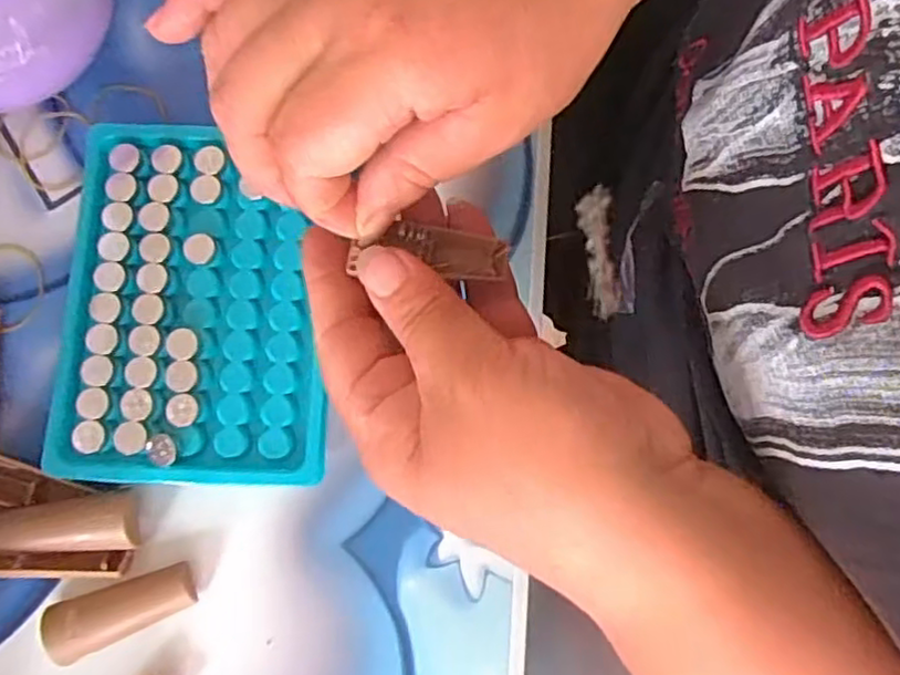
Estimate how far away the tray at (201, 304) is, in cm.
27.4
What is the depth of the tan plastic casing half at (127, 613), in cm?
25.9
